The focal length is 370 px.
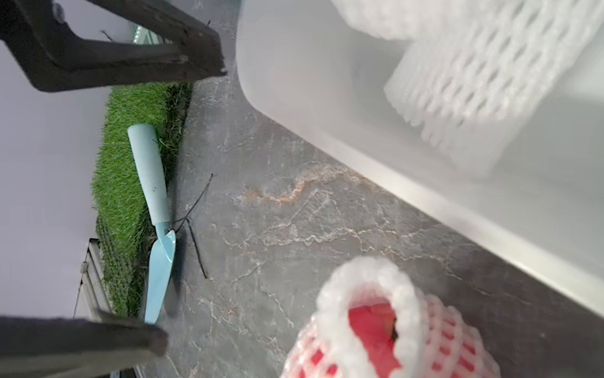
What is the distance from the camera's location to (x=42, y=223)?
0.723 metres

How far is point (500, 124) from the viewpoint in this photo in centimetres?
11.1

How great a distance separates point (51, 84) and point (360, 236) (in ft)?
0.463

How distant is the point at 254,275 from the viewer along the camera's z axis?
0.288 metres

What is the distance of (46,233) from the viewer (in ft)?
2.404

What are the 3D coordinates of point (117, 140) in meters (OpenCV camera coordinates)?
(-0.240, -0.059, 0.574)

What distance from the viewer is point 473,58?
112 millimetres

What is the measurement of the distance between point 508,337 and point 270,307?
171 millimetres

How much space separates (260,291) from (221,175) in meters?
0.117

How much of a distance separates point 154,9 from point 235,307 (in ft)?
0.709

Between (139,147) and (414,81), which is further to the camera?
(139,147)

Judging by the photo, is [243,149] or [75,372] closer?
[75,372]

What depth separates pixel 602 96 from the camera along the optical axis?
10.6 cm

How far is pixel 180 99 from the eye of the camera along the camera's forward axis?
44.2 centimetres

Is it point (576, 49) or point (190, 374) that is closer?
point (576, 49)

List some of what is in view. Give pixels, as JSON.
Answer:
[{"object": "apple", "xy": [369, 325]}]

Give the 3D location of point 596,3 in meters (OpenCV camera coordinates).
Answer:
(0.088, -0.052, 0.098)

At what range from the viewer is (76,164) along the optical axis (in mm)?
709
